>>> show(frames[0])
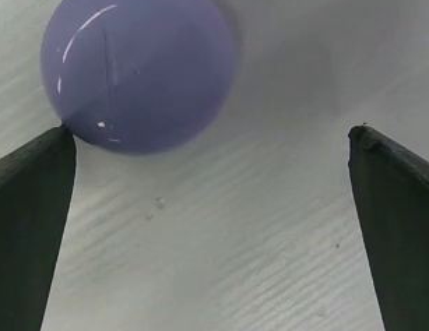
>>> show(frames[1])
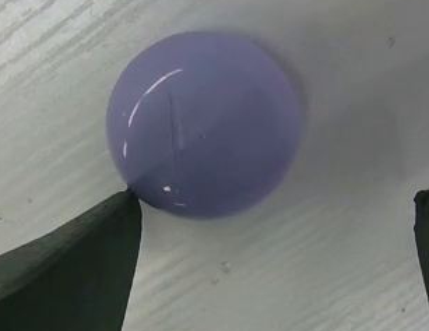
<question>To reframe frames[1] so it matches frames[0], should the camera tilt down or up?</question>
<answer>down</answer>
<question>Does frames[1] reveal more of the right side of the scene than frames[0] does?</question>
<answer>no</answer>
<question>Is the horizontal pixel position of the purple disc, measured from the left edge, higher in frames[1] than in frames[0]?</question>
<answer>yes</answer>
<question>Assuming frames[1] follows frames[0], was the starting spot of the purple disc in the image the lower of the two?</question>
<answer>no</answer>
